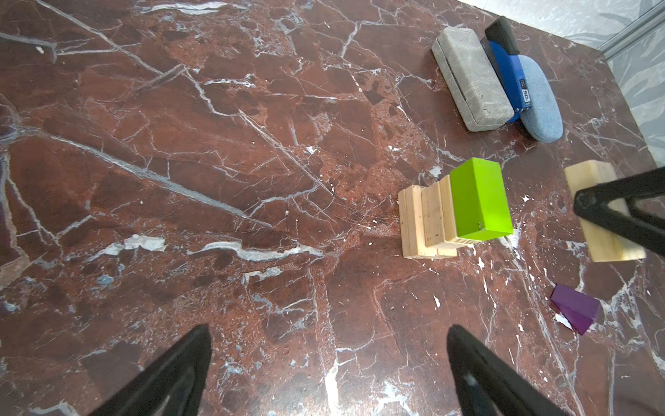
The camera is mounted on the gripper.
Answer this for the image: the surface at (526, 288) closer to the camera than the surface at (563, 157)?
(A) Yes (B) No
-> A
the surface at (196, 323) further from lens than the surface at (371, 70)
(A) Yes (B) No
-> B
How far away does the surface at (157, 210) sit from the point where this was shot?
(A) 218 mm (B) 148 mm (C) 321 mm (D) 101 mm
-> A
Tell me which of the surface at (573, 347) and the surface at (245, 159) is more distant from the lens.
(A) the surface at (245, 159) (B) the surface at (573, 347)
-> B
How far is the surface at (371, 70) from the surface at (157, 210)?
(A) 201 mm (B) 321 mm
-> B
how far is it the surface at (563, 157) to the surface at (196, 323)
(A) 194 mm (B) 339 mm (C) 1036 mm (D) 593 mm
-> D
